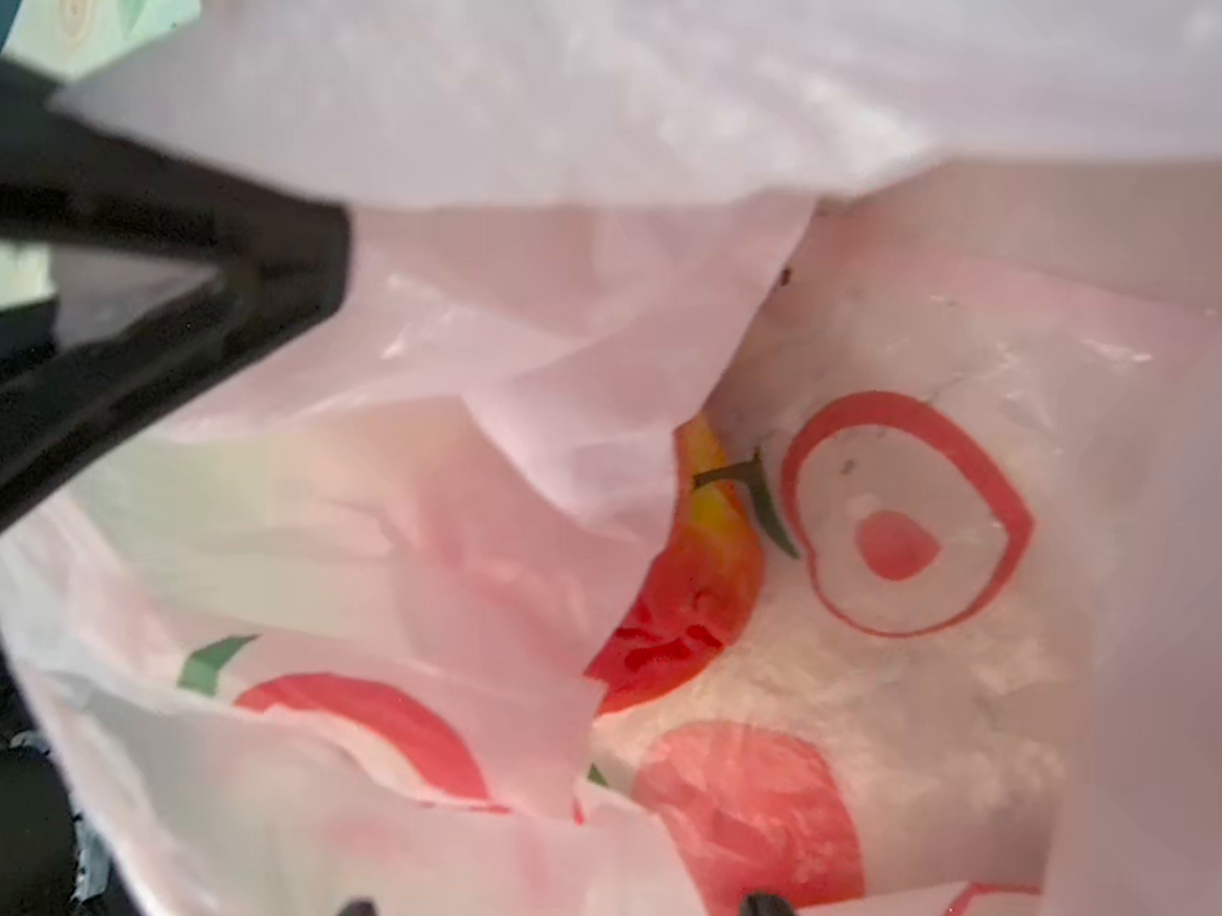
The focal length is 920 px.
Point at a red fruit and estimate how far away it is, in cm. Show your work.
Location: (692, 583)
Edge pixels: (647, 703), (739, 466)
Size in the image = sqrt((739 - 647)^2 + (703 - 466)^2) = 254 px
Actual size: about 5.4 cm
Distance = focal length * actual size / size in the image = 920 * 5.4 / 254 = 19.6 cm
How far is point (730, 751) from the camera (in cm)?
21.3
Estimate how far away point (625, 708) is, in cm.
22.6
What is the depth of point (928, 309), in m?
0.194
